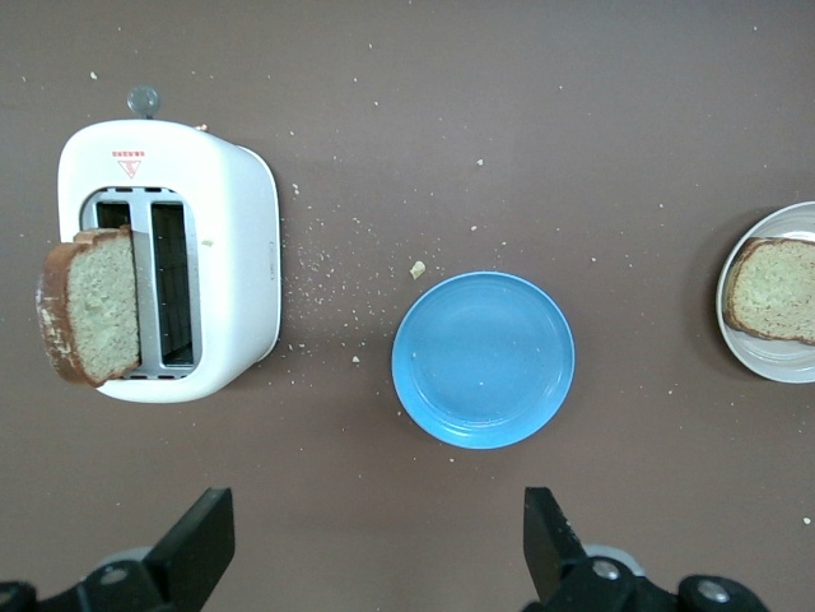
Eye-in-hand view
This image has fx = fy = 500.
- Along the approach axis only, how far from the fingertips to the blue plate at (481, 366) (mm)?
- 388 millimetres.
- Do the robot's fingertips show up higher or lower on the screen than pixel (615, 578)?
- Higher.
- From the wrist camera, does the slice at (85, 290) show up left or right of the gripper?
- Left.
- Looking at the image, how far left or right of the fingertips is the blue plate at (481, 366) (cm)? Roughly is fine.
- Right 9 centimetres.
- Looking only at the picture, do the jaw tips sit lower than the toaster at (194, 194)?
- Yes.
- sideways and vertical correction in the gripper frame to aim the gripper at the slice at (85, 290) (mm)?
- Left 206 millimetres; up 62 millimetres.
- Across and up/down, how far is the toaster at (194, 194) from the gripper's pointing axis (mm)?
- Left 153 millimetres; up 131 millimetres.
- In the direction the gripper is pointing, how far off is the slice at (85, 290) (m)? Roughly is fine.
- 0.17 metres.
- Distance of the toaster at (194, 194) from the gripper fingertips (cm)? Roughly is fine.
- 29 centimetres.
